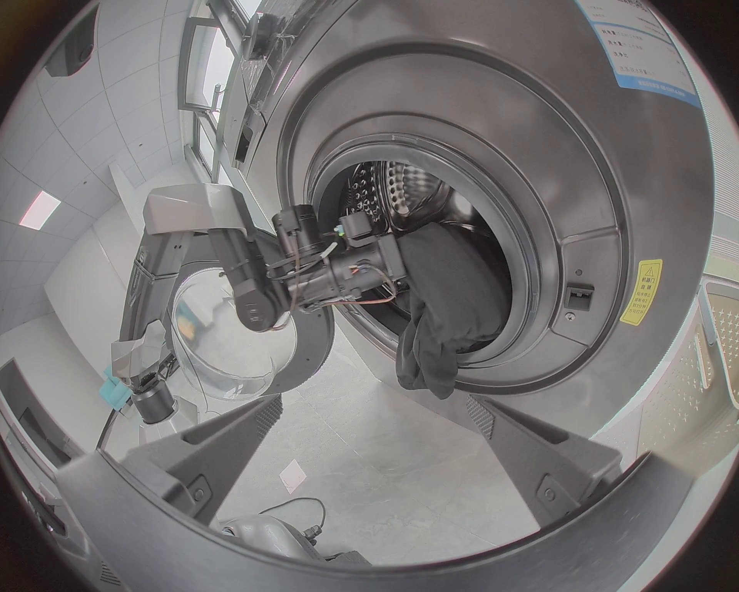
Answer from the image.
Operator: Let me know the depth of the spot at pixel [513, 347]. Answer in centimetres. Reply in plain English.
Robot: Roughly 17.9 cm from the viewpoint.
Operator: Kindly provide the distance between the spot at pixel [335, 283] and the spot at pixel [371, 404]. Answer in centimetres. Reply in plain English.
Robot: Somewhere around 56.0 cm.
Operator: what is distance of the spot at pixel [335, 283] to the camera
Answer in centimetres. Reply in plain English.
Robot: The spot at pixel [335, 283] sits about 21.6 cm away.
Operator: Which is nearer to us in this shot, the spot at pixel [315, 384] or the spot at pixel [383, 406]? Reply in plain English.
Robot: The spot at pixel [383, 406], I think.
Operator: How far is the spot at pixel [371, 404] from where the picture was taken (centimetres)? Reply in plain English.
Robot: The camera is 62.7 cm from the spot at pixel [371, 404].
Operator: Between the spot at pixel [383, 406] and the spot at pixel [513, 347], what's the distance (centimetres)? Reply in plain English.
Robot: About 53.2 cm, straight-line.
